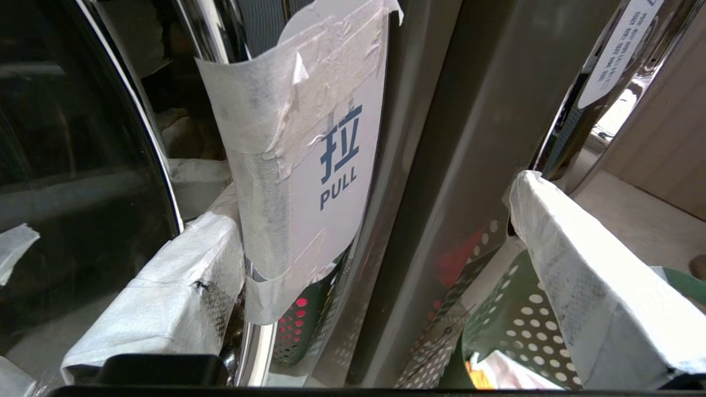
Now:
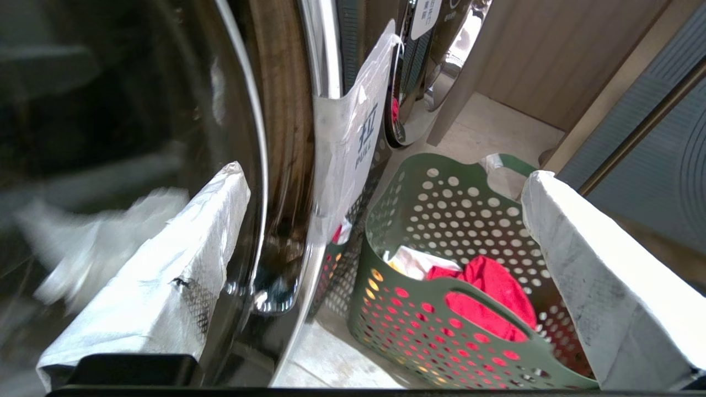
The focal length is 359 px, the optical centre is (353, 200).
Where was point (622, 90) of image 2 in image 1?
out of view
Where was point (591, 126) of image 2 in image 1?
out of view
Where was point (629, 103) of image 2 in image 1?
out of view
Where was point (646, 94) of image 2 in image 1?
out of view
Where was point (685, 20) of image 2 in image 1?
out of view
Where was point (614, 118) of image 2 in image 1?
out of view
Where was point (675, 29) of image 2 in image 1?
out of view
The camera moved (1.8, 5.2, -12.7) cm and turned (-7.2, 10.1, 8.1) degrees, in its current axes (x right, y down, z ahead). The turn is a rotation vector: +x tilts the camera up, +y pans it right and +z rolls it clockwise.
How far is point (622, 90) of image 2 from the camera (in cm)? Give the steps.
Same point in image 1: out of view, so can't triangulate
Estimated depth: about 74.7 cm
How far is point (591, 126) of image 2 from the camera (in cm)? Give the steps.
Same point in image 1: out of view, so can't triangulate
Estimated depth: about 80.8 cm
